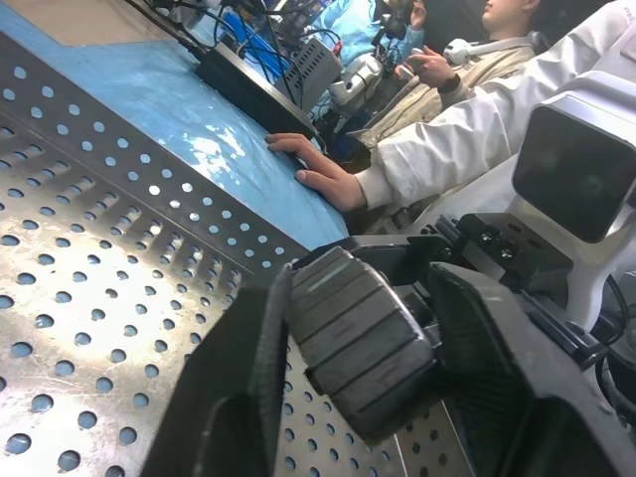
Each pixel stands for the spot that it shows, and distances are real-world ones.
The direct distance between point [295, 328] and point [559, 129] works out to 115 mm.
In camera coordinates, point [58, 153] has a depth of 225 mm.
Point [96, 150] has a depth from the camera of 230 mm.
